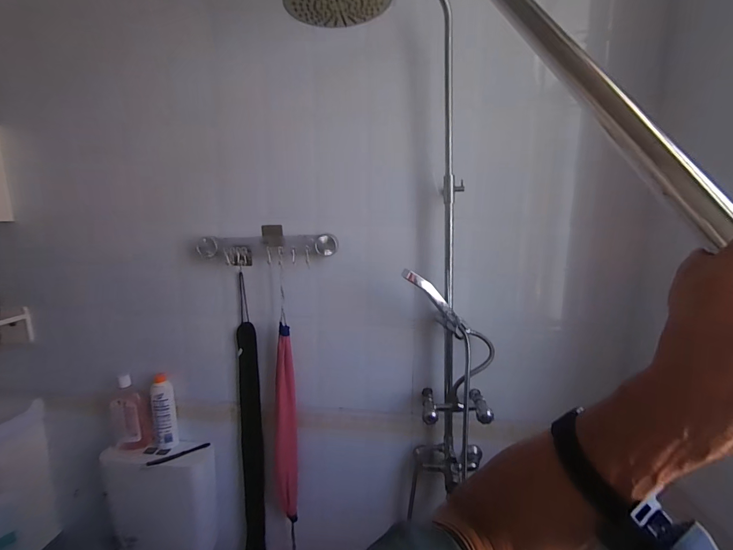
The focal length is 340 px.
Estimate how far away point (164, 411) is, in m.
1.08
